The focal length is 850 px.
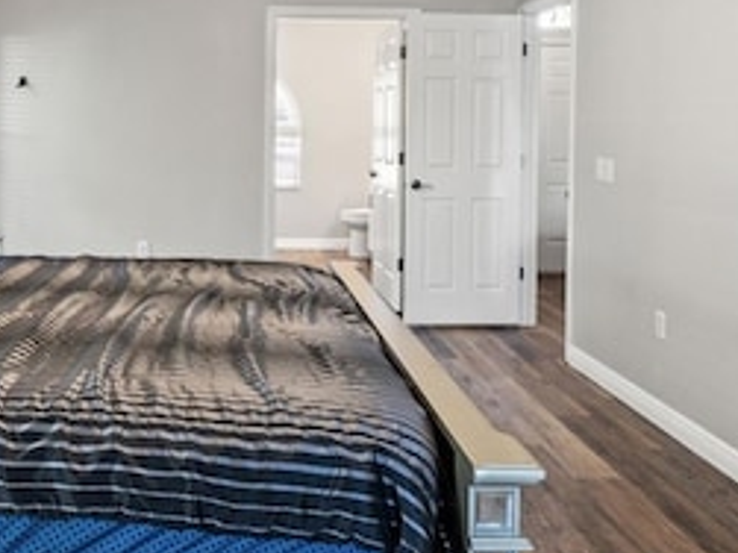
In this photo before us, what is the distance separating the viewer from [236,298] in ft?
8.74

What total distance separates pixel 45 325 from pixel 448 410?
1.08m

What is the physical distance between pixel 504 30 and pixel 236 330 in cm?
396

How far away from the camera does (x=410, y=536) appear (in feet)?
5.52

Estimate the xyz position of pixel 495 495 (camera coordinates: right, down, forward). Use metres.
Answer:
(0.22, 0.39, 1.72)

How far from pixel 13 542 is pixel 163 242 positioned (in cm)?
415

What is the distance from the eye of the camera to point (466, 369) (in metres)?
4.88

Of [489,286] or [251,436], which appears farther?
[489,286]

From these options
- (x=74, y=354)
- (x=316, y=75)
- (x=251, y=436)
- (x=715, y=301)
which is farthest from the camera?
(x=316, y=75)

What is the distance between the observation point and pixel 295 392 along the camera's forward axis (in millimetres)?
1807

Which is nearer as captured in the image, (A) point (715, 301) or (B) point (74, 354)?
(B) point (74, 354)

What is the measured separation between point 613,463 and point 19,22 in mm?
4300

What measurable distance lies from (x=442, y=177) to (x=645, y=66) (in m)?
1.76

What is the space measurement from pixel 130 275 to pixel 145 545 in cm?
149

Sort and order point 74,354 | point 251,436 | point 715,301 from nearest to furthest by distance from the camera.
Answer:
1. point 251,436
2. point 74,354
3. point 715,301

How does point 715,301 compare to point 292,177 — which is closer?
point 715,301

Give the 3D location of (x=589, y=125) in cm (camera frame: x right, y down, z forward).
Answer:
(118, -85, 481)

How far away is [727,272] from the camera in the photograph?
11.8 ft

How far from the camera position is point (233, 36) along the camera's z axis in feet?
17.9

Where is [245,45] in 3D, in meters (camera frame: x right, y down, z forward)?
(-0.84, -1.55, 5.49)

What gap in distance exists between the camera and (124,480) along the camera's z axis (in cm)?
162

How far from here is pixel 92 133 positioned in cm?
542

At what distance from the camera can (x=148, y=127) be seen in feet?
18.0
